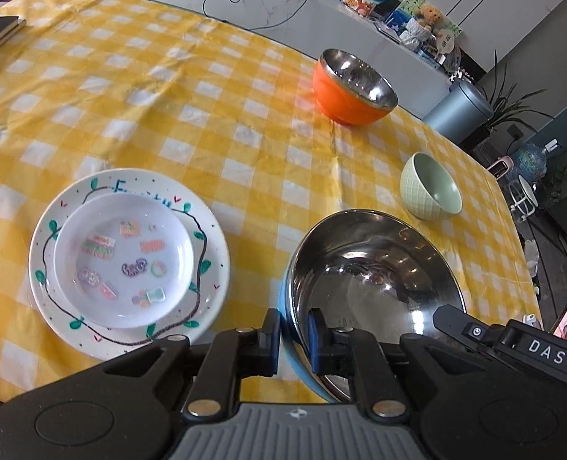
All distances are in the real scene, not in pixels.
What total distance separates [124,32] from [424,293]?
475mm

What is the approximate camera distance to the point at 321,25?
1264mm

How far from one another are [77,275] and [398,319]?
21.1 cm

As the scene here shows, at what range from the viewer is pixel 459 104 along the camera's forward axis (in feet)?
4.373

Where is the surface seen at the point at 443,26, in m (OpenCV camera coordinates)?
(0.868, -1.146, 1.308)

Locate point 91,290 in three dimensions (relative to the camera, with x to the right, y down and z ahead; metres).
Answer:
(-0.124, 0.037, 0.173)

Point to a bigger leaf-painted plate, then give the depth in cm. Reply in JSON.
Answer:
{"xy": [211, 267], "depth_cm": 21.9}

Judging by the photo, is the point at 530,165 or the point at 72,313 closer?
the point at 72,313

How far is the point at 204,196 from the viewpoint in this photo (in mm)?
268

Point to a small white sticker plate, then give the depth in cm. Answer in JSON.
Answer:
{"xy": [123, 259], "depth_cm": 19.3}

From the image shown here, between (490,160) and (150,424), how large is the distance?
98.22 inches

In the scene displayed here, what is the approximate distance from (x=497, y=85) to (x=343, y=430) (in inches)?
88.84

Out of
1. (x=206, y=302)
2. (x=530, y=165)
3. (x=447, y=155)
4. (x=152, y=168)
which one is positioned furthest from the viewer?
(x=530, y=165)

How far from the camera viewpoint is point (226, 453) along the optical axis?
4.5 centimetres

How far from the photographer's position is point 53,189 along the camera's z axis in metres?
0.205

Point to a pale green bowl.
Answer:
(431, 187)

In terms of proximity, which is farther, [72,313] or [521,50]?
[521,50]

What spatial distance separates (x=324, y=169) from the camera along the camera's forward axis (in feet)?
1.174

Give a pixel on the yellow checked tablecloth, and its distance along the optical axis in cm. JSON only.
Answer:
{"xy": [169, 99], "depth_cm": 30.7}

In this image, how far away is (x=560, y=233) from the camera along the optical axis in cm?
233.4

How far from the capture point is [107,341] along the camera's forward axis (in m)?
0.163
